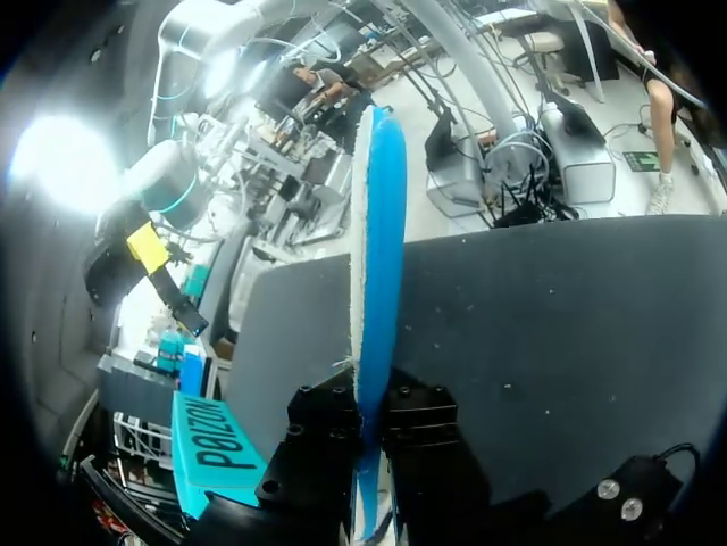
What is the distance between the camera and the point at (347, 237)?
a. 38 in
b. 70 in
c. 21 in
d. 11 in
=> b.
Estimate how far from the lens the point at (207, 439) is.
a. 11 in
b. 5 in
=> a.
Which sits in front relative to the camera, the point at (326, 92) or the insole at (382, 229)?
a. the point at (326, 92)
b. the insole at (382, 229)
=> b.
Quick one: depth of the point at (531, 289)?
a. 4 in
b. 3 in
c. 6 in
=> c.
